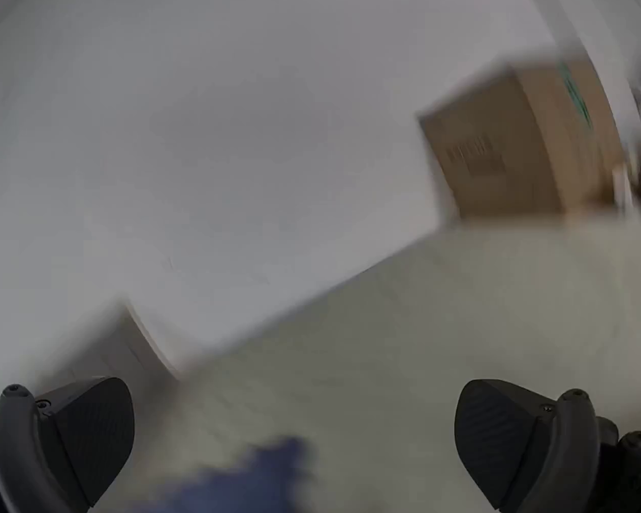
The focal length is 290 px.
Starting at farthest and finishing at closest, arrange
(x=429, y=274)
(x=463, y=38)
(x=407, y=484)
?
(x=463, y=38) > (x=429, y=274) > (x=407, y=484)

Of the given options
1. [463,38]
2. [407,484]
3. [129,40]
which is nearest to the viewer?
[407,484]

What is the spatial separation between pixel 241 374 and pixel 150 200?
31.67 inches

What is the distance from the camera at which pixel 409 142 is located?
1.139m

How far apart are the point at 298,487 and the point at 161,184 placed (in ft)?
3.736

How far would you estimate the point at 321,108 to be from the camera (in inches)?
42.02

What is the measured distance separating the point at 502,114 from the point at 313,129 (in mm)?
705

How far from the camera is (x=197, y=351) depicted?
108.4 centimetres

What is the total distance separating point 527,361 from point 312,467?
13.92 inches

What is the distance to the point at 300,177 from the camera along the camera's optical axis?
111.4cm

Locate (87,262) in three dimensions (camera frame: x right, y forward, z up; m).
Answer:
(-1.078, 1.049, -0.042)

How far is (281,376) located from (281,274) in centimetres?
57.2

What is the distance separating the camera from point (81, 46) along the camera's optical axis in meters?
0.825

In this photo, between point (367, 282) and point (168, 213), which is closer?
point (367, 282)

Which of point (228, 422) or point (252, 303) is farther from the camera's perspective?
point (252, 303)

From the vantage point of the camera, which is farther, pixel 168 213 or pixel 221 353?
pixel 168 213

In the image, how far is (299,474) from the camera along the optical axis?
0.359 metres

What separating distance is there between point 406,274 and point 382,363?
388 mm

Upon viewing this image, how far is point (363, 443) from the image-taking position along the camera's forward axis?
0.368m

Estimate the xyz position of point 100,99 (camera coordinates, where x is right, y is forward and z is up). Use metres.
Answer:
(-0.986, 0.917, 0.710)

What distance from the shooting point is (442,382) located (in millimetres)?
405

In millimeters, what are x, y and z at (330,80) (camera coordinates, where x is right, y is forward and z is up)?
(53, 1044, 721)

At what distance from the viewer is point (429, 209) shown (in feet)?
3.955
